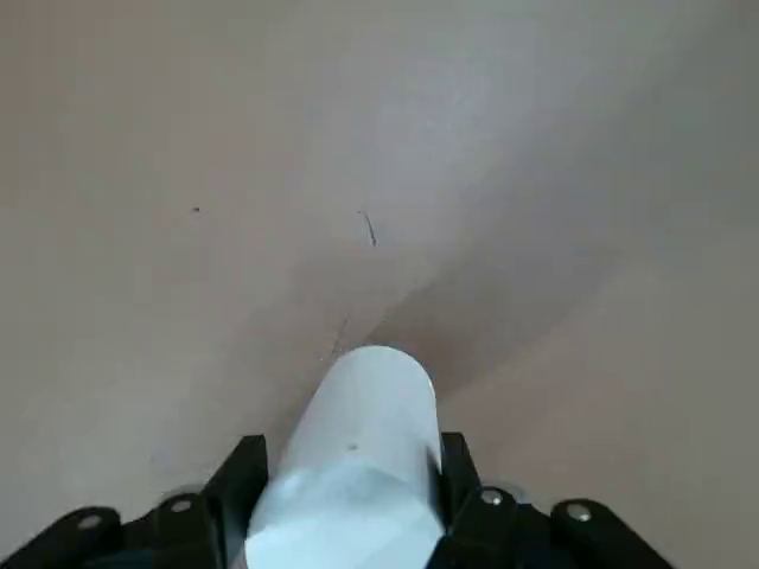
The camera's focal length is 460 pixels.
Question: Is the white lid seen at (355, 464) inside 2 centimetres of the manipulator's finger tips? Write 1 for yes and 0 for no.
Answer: 0

